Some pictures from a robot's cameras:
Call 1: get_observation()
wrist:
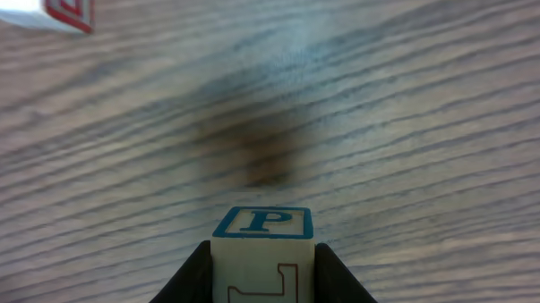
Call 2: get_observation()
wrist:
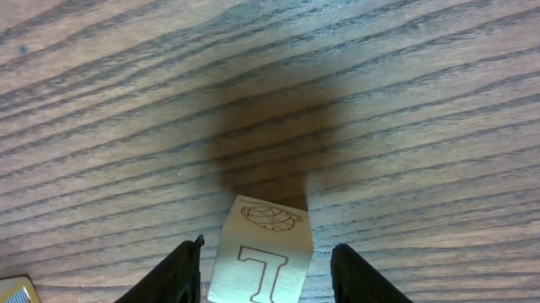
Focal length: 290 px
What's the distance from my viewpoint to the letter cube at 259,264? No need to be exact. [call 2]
Approx. 9 cm.
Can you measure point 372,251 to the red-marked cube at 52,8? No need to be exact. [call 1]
Approx. 18 cm.
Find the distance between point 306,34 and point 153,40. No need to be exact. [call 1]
Approx. 7 cm.
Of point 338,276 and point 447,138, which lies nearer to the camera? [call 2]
Point 338,276.
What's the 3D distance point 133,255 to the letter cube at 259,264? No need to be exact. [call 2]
Approx. 7 cm.
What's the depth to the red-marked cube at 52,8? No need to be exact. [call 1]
Approx. 11 cm.
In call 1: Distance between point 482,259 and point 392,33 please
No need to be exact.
Approx. 13 cm.
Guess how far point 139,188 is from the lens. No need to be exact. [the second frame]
Approx. 12 cm.
